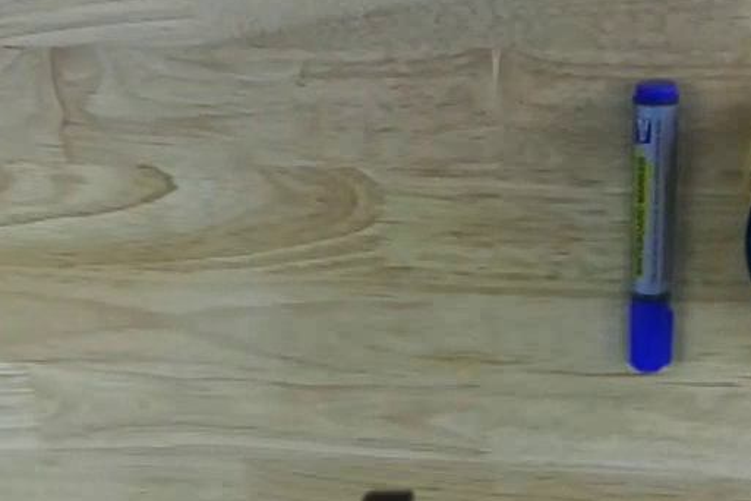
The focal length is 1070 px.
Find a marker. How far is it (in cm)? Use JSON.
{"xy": [652, 226], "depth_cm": 45.7}
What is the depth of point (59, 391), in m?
0.545
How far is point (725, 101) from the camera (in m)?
0.448
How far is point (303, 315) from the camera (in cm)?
51.1
